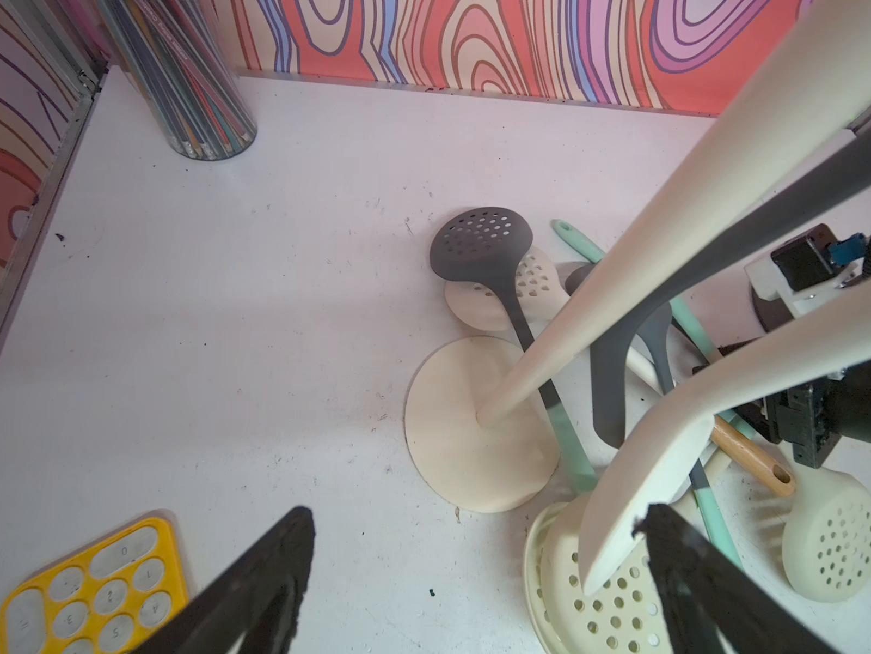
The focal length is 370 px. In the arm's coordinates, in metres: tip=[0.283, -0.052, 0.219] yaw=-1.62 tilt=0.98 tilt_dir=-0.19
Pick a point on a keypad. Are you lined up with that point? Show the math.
Keypad: at (96, 583)
Where the gripper would land if lowered vertically: (422, 531)
Offset right in the picture ≈ -0.196 m
Offset up in the picture ≈ -0.026 m
Picture right, in the arm's axes = (cos(yaw), sin(yaw)) = (cos(-1.62), sin(-1.62)) = (-0.049, -0.999)
Picture up, in the arm's axes = (-sin(yaw), cos(yaw)) = (0.999, -0.049)
Move = offset right × picture right + offset up × picture up = -0.196 × (-0.049, -0.999) + (-0.026) × (0.999, -0.049) = (-0.016, 0.197) m
Goal = tip + move = (0.283, -0.052) + (-0.016, 0.197) = (0.267, 0.145) m
Length of the move = √((-0.016)² + 0.197²) = 0.198 m
Lined up (within 0.02 m)? 0.198 ≥ 0.02, so no
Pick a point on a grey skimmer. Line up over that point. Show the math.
Grey skimmer: at (480, 243)
Where the gripper would land if lowered vertically: (422, 531)
Offset right in the picture ≈ 0.034 m
Offset up in the picture ≈ 0.219 m
Picture right, in the arm's axes = (cos(yaw), sin(yaw)) = (cos(-1.62), sin(-1.62)) = (-0.049, -0.999)
Picture up, in the arm's axes = (-sin(yaw), cos(yaw)) = (0.999, -0.049)
Move = offset right × picture right + offset up × picture up = 0.034 × (-0.049, -0.999) + 0.219 × (0.999, -0.049) = (0.217, -0.045) m
Goal = tip + move = (0.283, -0.052) + (0.217, -0.045) = (0.500, -0.097) m
Length of the move = √(0.217² + (-0.045)²) = 0.222 m
Lined up before the move (within 0.02 m)? 0.222 ≥ 0.02, so no
